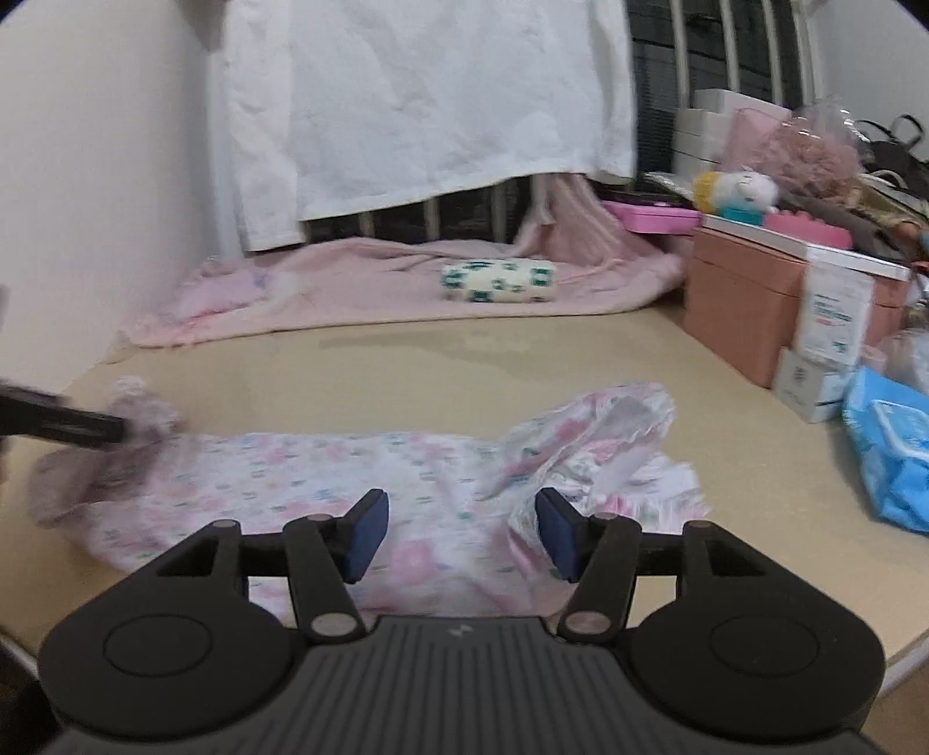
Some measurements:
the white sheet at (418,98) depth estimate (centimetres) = 63.1
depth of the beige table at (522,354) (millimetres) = 428
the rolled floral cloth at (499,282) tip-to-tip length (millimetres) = 144
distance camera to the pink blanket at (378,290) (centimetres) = 62.8
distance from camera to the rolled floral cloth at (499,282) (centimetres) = 53.6
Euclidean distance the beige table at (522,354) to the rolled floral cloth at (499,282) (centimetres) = 14.9
